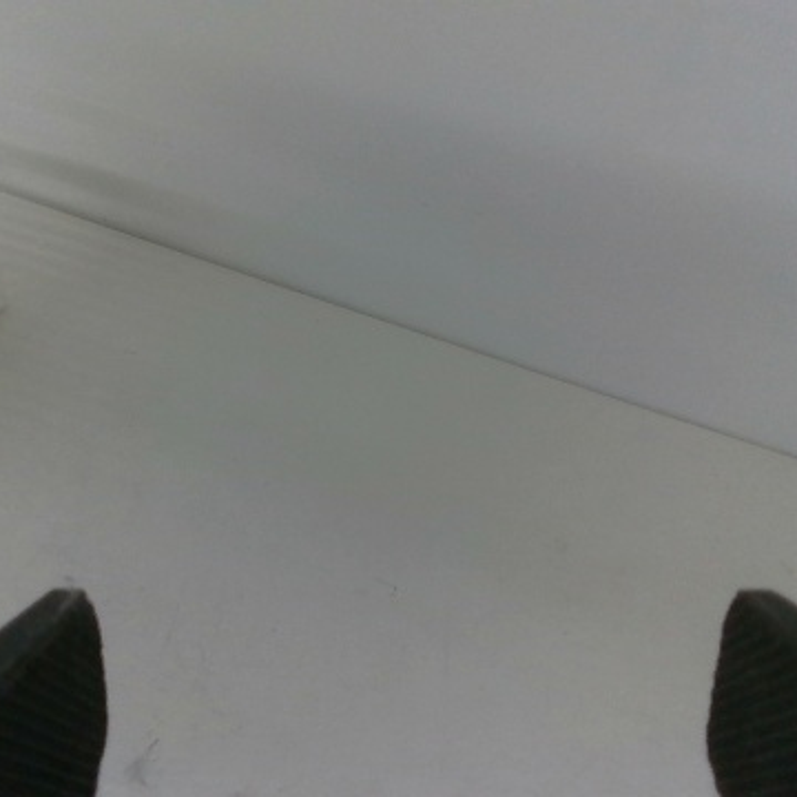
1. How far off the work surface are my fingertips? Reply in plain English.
To bring its tips level with the work surface, the hand must descend 14.8 in.
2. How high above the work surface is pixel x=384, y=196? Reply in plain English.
Measured up from the work surface, pixel x=384, y=196 is at 4.3 in.
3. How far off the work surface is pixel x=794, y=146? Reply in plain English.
Pixel x=794, y=146 is 8.4 in above the work surface.
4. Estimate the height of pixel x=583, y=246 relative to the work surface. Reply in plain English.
Pixel x=583, y=246 is 4.5 in above the work surface.
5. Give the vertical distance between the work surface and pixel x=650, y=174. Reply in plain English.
Measured up from the work surface, pixel x=650, y=174 is at 7.0 in.
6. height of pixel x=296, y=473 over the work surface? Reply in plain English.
Measured up from the work surface, pixel x=296, y=473 is at 0.0 in.
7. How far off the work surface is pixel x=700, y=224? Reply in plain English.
Measured up from the work surface, pixel x=700, y=224 is at 6.0 in.
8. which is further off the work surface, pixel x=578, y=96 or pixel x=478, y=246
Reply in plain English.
The one that's higher is pixel x=578, y=96.
